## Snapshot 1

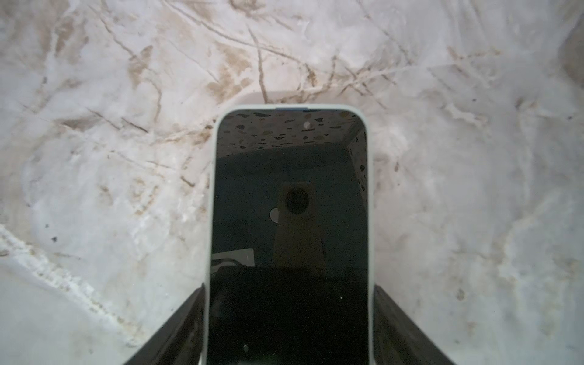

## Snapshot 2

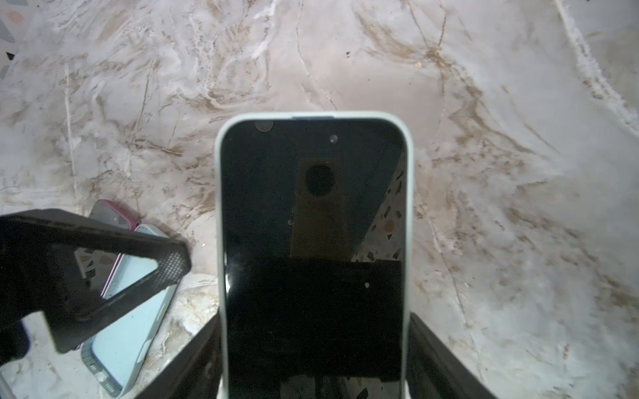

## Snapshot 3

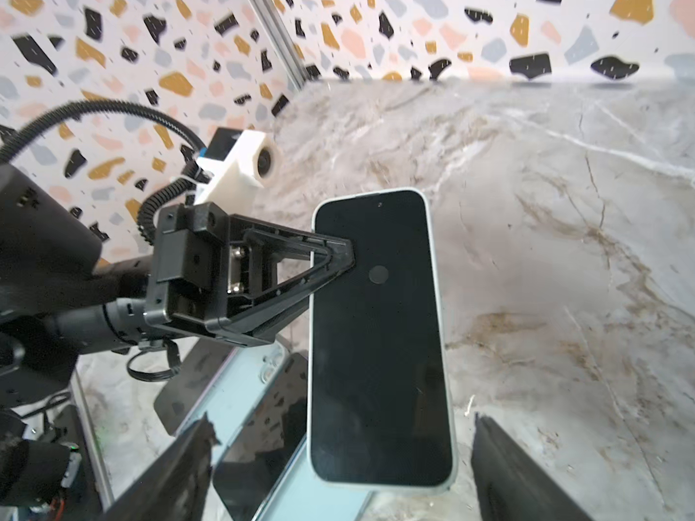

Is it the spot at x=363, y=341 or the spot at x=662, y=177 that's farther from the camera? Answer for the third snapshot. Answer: the spot at x=662, y=177
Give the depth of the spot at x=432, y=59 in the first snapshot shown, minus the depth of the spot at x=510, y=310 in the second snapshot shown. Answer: -0.043 metres
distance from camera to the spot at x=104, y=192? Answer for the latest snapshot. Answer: approx. 0.624 metres
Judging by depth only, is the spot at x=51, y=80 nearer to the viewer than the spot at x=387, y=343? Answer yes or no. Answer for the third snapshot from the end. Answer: no
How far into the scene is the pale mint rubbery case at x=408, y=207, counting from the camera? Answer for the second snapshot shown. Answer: approx. 0.081 metres
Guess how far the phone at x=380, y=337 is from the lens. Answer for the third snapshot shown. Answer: approx. 0.180 metres
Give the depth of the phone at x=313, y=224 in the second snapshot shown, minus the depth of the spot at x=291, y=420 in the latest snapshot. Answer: -0.252 metres
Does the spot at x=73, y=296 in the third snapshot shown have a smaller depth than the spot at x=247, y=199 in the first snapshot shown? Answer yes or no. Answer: no
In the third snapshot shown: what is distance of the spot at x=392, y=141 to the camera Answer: approx. 0.519 metres
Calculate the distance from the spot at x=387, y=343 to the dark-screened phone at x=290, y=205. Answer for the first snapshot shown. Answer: approx. 0.062 metres
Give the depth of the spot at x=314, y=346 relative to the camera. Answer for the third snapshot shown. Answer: approx. 0.189 metres
